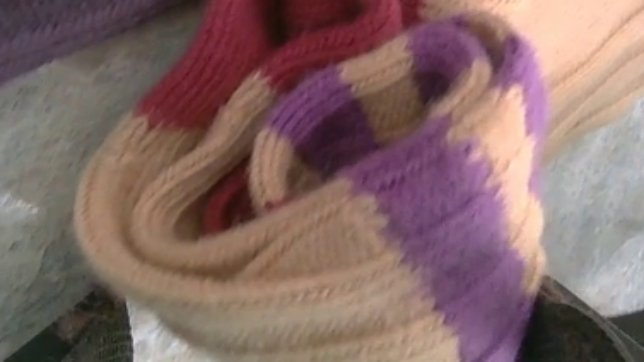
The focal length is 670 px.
[request] With depth held fixed, what translation aligns the gripper with the rolled socks at [352, 186] in cm? Just the number. Positive means right and up.
[reply] 0.3, 3.1
